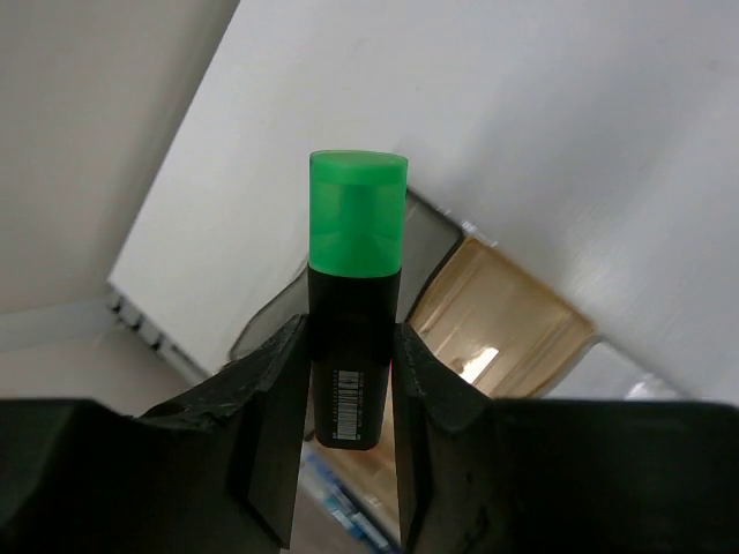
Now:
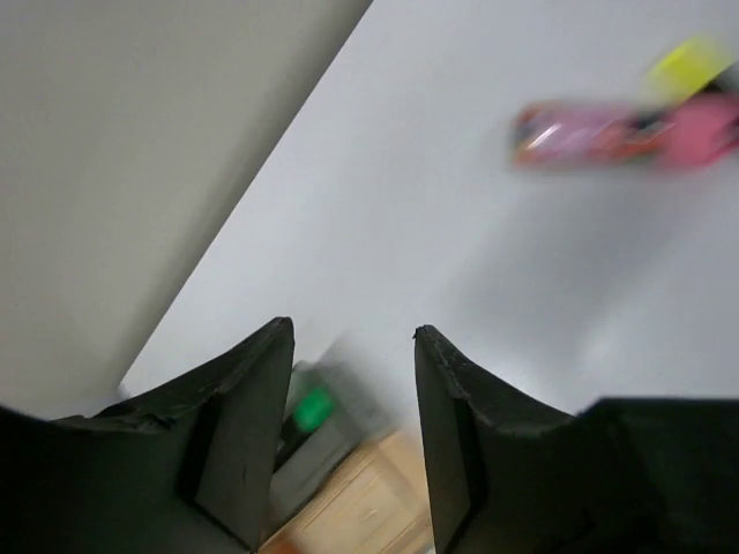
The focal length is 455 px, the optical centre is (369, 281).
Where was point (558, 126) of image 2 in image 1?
out of view
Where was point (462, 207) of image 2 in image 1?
out of view
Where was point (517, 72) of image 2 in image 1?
out of view
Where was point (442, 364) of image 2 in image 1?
on the gripper
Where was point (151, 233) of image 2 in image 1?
[122, 70]
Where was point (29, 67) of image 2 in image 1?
out of view
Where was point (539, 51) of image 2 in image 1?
out of view
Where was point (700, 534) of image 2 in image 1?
on the gripper
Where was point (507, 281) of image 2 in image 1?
[603, 39]
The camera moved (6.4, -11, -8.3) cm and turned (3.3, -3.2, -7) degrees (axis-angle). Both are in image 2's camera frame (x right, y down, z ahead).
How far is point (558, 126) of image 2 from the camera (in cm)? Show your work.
Match in image 1: out of view, so can't triangulate
Estimated depth ≈ 29.9 cm
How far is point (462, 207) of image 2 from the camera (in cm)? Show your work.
Match in image 1: out of view, so can't triangulate
Estimated depth ≈ 36.5 cm
